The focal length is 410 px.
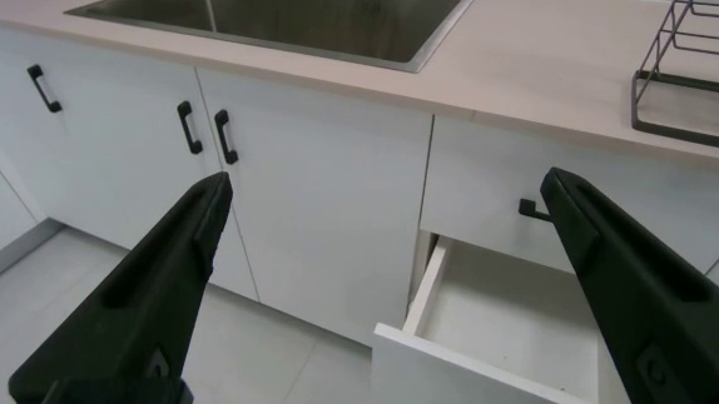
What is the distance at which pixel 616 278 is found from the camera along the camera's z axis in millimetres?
95

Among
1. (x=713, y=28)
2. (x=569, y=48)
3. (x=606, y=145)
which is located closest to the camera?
(x=606, y=145)

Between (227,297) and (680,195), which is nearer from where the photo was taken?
(680,195)

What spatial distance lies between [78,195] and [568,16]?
116.0cm

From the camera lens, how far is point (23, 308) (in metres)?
1.073

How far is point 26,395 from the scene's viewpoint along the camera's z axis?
0.208 ft

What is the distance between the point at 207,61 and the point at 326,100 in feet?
0.604

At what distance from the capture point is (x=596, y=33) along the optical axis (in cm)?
66.7

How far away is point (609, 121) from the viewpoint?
0.454m

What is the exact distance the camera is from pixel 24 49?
750mm

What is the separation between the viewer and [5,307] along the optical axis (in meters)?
1.076

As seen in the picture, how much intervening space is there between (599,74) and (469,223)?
10.51 inches

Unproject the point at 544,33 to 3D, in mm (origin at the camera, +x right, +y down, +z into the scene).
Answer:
(304, -278, 670)

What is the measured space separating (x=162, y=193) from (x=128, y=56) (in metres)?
0.304

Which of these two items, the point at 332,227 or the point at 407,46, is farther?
the point at 407,46

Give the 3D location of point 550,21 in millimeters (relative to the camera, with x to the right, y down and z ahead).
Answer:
(332, -313, 707)

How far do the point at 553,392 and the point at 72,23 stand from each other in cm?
91.6

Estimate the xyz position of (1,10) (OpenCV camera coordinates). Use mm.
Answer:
(-654, -350, 748)

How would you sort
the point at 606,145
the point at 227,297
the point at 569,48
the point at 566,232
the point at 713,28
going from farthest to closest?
the point at 227,297
the point at 713,28
the point at 569,48
the point at 606,145
the point at 566,232

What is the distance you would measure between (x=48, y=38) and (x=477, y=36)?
0.728 m

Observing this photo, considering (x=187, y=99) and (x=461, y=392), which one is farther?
(x=187, y=99)

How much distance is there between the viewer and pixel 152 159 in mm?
801

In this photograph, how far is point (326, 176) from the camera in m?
0.648
